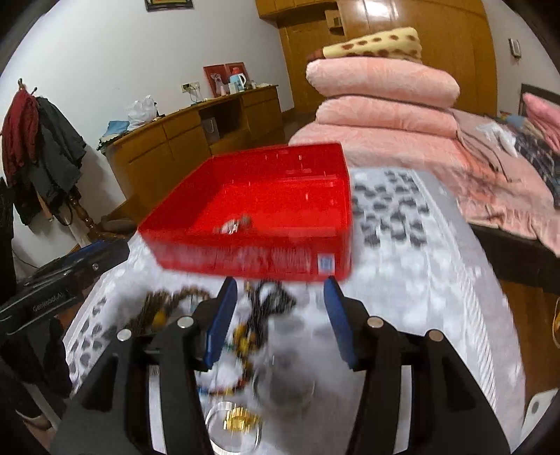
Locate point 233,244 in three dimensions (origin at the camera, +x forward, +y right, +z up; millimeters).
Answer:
(191, -43, -13)

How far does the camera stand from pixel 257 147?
213.7 centimetres

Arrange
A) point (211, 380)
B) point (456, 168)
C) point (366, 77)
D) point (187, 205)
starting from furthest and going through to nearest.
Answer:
1. point (366, 77)
2. point (456, 168)
3. point (187, 205)
4. point (211, 380)

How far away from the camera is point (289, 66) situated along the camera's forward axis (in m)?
3.089

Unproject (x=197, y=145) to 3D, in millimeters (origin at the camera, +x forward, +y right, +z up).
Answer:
(1645, -715, 721)

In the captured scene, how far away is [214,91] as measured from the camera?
2.102 meters

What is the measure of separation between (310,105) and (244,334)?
160.22 inches

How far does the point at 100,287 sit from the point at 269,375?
302 mm

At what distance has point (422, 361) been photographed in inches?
2.16

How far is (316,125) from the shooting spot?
2.839 ft

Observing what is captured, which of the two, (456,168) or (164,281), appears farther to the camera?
(456,168)

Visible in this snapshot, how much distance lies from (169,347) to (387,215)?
282mm

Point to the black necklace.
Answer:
(270,301)

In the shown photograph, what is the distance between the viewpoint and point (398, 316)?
159mm

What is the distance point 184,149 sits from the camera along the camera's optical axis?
5.084ft

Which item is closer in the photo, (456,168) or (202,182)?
(202,182)

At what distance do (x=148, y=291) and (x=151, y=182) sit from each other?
1.462 meters

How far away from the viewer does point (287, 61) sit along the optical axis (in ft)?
9.942
